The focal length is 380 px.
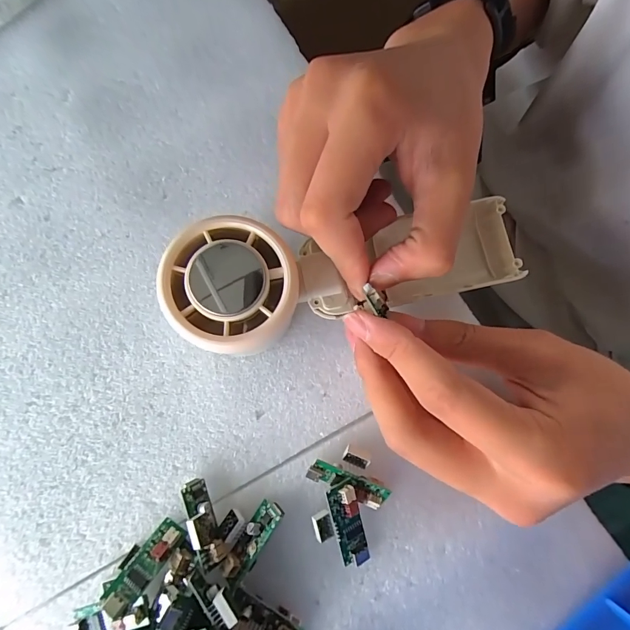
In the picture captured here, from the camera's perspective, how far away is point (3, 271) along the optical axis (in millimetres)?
210

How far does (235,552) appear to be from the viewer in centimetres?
17.9

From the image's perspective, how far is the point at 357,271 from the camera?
0.155 meters

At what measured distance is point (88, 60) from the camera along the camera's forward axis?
9.36 inches

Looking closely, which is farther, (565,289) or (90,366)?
(565,289)

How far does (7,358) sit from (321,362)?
0.165 meters

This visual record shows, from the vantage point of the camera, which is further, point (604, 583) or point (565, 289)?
point (565, 289)

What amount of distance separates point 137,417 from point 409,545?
14.8cm

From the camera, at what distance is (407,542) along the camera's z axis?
0.185 meters

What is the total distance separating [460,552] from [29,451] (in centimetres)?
22.0

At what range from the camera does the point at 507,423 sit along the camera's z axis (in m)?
0.131

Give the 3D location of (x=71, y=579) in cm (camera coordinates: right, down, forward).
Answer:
(-11.5, 12.6, 18.2)

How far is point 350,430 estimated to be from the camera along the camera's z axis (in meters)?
0.192

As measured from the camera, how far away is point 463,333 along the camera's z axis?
0.160 m

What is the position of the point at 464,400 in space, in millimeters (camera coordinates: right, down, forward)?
(52, 30, 134)

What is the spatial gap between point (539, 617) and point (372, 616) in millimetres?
80

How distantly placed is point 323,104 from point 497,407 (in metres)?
0.124

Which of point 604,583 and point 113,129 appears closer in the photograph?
point 604,583

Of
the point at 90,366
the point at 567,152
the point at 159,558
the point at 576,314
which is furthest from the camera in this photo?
the point at 576,314

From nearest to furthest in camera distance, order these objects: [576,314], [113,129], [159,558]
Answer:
[159,558]
[113,129]
[576,314]

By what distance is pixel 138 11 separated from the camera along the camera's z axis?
24.4 centimetres

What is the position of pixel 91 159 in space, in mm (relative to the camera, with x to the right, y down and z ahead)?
(-128, -90, 221)

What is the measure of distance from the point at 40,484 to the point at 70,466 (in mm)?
16
